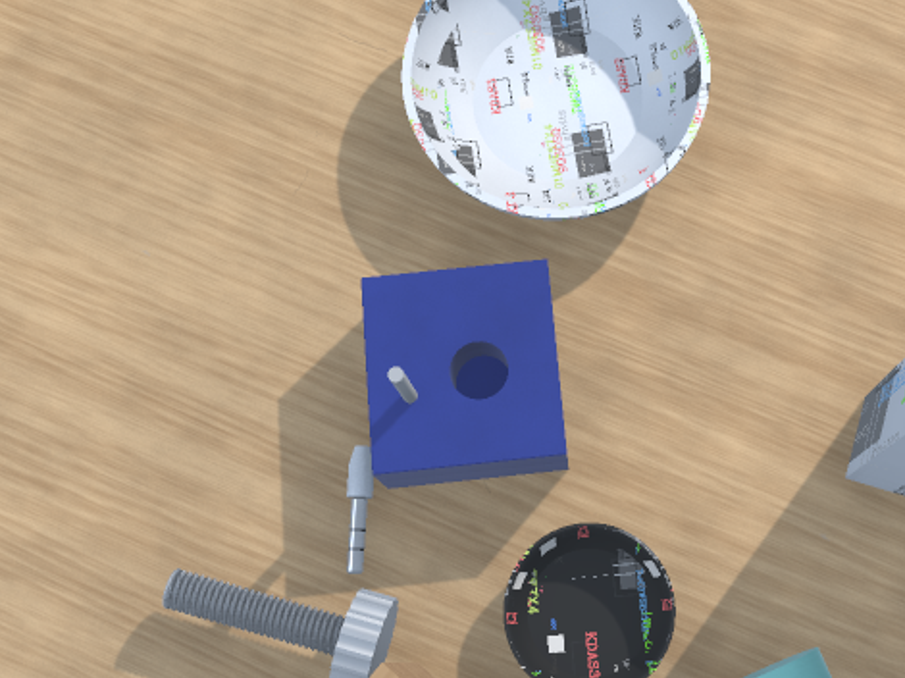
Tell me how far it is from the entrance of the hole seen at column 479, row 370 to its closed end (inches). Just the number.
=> 1.1
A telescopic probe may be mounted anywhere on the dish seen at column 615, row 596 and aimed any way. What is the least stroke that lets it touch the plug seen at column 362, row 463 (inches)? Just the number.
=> 2.3
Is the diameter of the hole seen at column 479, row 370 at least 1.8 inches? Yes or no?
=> No.
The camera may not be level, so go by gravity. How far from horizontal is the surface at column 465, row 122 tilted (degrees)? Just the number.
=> 37
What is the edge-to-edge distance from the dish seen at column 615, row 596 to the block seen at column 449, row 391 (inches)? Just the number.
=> 0.9
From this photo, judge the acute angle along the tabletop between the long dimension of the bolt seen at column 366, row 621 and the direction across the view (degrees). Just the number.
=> 17
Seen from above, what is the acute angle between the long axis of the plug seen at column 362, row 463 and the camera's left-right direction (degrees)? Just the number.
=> 87
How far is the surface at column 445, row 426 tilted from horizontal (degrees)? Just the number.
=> 0
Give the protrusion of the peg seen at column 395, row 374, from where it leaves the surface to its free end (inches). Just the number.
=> 1.7
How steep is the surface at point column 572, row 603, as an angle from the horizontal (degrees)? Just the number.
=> 0
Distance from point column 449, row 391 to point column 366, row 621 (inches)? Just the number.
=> 3.5
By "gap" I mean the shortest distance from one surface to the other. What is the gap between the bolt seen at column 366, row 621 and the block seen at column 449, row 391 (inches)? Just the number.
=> 1.6
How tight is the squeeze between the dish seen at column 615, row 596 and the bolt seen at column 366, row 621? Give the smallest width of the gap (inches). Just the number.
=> 1.6
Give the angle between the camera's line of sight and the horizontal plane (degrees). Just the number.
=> 76
